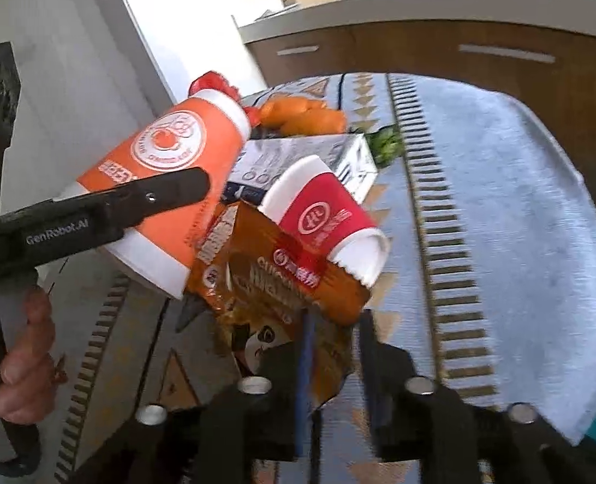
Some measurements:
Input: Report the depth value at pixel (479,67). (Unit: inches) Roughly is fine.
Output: About 15 in from the camera.
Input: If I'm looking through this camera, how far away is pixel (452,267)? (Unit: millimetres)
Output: Roughly 179 mm from the viewpoint.
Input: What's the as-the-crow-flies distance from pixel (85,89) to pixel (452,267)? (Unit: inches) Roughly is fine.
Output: Roughly 45 in in a straight line.
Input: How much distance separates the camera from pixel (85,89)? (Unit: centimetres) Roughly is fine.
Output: Somewhere near 84 cm.
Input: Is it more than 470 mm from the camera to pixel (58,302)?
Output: No.
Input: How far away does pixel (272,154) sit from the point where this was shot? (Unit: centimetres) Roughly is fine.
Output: It's 27 cm away.
